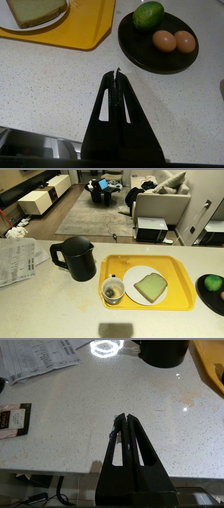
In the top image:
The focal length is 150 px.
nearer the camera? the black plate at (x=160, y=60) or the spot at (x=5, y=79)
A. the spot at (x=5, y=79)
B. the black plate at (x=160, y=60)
A
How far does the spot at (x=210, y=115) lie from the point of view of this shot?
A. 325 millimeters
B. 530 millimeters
A
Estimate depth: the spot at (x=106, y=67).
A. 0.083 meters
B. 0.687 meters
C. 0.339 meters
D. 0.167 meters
C
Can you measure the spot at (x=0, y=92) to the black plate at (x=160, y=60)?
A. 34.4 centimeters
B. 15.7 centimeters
A
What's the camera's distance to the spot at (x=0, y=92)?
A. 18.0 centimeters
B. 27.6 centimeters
B
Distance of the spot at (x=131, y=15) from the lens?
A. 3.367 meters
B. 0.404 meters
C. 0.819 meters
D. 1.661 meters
B
